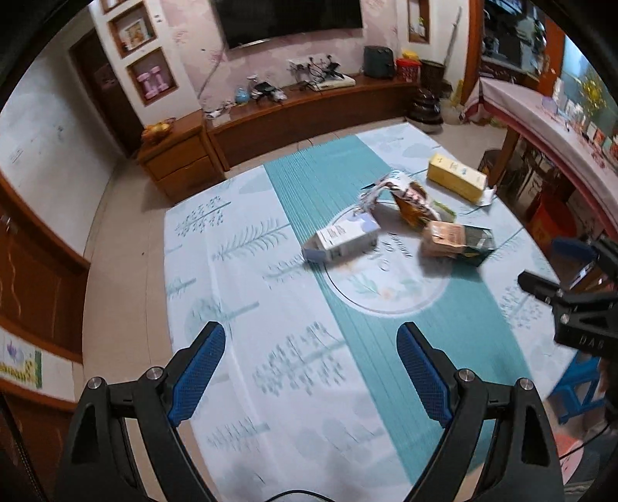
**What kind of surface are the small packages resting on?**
They are on a table covered with a white and teal cloth printed with leafy plants.

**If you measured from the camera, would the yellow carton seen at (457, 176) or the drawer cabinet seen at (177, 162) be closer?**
The yellow carton

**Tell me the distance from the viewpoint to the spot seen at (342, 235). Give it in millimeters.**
310 mm

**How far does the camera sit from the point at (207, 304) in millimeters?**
322 mm

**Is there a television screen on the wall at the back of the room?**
Yes, a dark television screen is on the back wall.

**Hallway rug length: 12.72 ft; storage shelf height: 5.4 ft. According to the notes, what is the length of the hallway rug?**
12.72 ft

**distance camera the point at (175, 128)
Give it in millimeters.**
1163 mm

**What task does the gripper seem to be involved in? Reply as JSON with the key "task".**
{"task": "picking up or arranging small packages on a table"}

